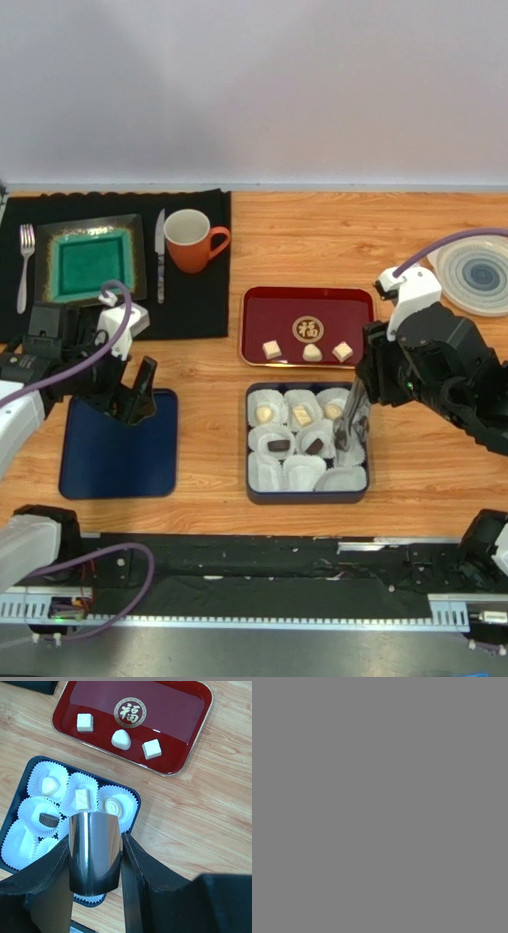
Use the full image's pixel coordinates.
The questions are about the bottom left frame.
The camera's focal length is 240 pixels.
Are my finger tips less than 100 mm off from the red tray at pixel x=179, y=714? (Y/N)
N
Are my finger tips less than 200 mm off from the dark brown chocolate at pixel x=46, y=820? (Y/N)
N
Are my finger tips less than 600 mm off from the dark blue box at pixel x=31, y=761? (Y/N)
Y
